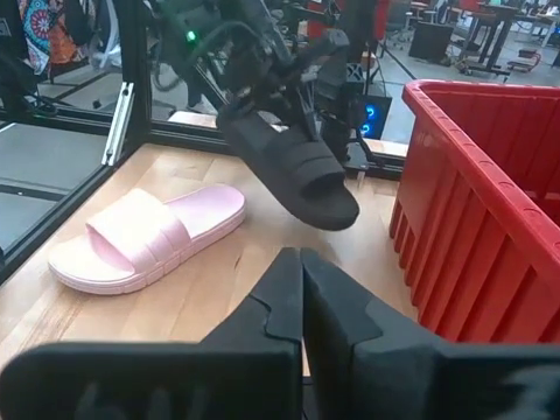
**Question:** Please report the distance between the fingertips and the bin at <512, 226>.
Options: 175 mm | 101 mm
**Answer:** 175 mm

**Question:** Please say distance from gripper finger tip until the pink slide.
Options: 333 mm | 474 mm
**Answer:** 333 mm

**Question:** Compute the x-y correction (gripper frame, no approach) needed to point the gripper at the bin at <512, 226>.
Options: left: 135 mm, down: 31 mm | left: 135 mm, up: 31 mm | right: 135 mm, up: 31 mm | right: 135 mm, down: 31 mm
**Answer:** right: 135 mm, down: 31 mm

